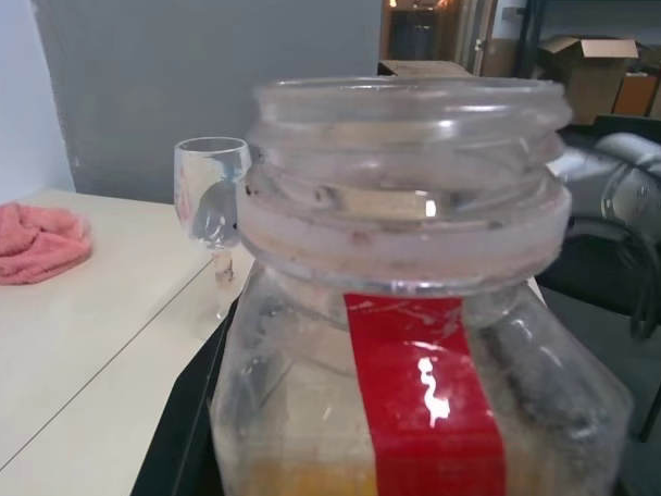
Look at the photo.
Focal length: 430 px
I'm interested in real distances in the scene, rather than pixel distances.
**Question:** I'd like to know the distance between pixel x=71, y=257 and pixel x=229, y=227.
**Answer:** The direct distance between pixel x=71, y=257 and pixel x=229, y=227 works out to 27.5 centimetres.

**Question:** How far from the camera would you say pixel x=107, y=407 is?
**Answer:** Pixel x=107, y=407 sits 31.8 centimetres from the camera.

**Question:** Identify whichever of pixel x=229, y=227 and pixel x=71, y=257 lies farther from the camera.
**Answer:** Of pixel x=229, y=227 and pixel x=71, y=257, the one farther from the camera is pixel x=71, y=257.

